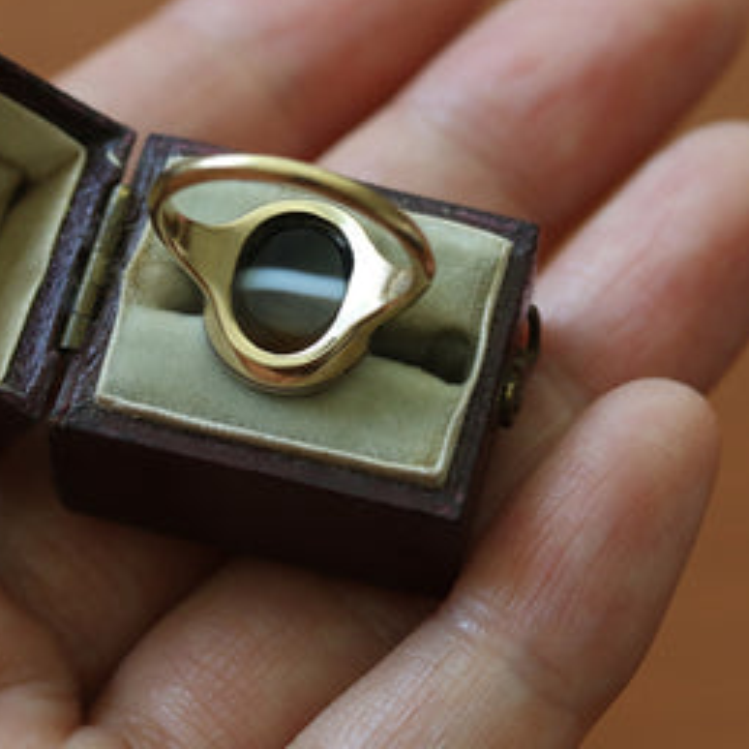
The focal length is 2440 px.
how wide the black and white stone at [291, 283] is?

8 mm

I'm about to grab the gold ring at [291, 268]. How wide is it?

20 mm

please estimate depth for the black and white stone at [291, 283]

184 mm

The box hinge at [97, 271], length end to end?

13 mm

